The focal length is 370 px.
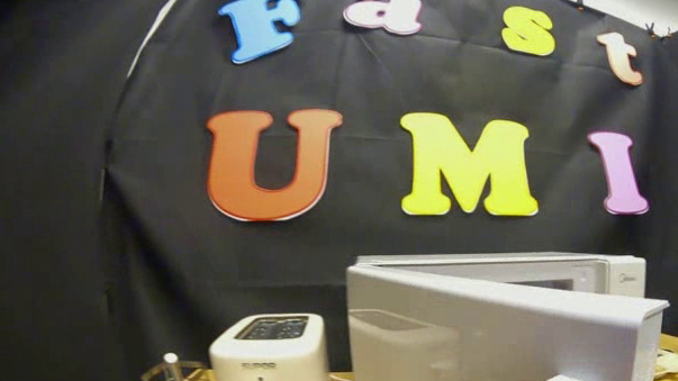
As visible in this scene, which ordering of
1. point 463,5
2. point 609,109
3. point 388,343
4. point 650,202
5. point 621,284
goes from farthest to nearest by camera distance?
point 463,5 > point 609,109 > point 650,202 > point 621,284 > point 388,343

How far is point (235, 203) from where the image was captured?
76.6cm

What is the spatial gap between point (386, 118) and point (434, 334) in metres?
0.724

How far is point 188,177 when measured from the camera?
76.8 cm

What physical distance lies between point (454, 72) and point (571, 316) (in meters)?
0.923

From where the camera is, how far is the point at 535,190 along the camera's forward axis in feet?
2.614

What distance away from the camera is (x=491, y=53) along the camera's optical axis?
0.923 metres

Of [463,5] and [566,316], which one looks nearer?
[566,316]

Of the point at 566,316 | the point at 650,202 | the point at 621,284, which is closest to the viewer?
the point at 566,316

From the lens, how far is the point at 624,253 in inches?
28.25

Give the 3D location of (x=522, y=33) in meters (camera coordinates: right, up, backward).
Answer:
(0.509, 0.608, -0.948)

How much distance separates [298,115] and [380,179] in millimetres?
262

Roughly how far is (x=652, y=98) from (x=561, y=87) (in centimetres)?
41.0

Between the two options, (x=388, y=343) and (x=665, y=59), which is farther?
(x=665, y=59)

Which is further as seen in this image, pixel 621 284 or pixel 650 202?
pixel 650 202

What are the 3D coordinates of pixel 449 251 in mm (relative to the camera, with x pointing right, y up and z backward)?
(243, -152, -757)

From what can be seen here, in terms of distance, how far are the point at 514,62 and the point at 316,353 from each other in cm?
99.7

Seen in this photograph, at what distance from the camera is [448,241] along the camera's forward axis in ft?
2.507

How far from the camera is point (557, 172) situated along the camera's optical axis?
0.806 metres

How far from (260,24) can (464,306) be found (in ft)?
3.242

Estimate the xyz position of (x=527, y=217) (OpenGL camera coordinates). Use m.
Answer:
(0.450, -0.062, -0.776)

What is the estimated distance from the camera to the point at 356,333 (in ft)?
1.071

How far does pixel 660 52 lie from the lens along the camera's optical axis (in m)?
0.950
